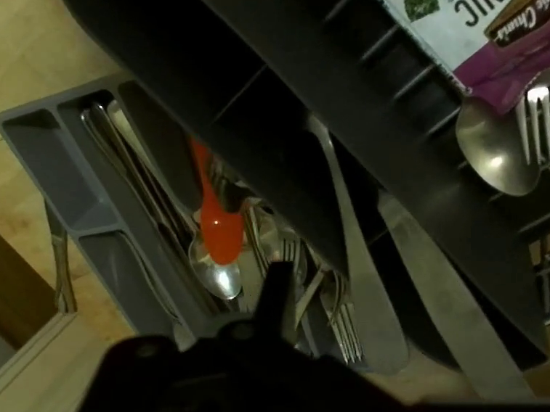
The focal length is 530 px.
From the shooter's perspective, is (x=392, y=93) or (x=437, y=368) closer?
(x=392, y=93)

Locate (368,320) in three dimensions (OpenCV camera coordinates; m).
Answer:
(0.045, 0.055, 0.252)

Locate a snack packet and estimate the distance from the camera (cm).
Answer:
(506, 18), 23.9 cm

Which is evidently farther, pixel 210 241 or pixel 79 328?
pixel 79 328

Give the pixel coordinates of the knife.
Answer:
(455,308)

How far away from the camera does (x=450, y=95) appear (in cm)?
31.6

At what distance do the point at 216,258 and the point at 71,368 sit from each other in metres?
1.718

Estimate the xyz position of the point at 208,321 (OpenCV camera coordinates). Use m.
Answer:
(-0.067, 0.119, 0.553)

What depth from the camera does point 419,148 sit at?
299mm

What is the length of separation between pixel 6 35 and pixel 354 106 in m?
0.356

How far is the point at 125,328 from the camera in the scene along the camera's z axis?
25.69 inches

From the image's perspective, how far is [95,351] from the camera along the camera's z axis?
77.84 inches

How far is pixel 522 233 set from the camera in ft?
1.108

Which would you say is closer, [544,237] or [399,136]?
[399,136]

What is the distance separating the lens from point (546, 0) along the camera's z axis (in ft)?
0.747

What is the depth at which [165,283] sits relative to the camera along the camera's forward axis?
0.518 m

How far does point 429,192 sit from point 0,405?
179.7 cm

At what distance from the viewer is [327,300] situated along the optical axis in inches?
18.49

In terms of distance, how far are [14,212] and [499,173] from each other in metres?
0.516
